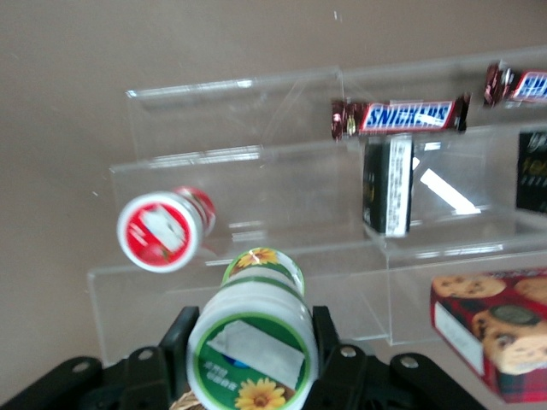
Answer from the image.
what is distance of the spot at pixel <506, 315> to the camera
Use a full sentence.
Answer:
Seen from the camera, the spot at pixel <506, 315> lies at a depth of 19.5 cm.
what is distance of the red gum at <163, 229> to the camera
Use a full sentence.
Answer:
Seen from the camera, the red gum at <163, 229> lies at a depth of 22.4 cm.
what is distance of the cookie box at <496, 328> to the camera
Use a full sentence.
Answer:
Seen from the camera, the cookie box at <496, 328> lies at a depth of 18.6 cm.
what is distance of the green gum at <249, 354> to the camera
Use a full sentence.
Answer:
Seen from the camera, the green gum at <249, 354> lies at a depth of 12.2 cm.
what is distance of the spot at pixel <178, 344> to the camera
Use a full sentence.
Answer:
Seen from the camera, the spot at pixel <178, 344> lies at a depth of 11.6 cm.
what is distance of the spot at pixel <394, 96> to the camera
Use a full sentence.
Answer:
Seen from the camera, the spot at pixel <394, 96> lies at a depth of 37.9 cm.
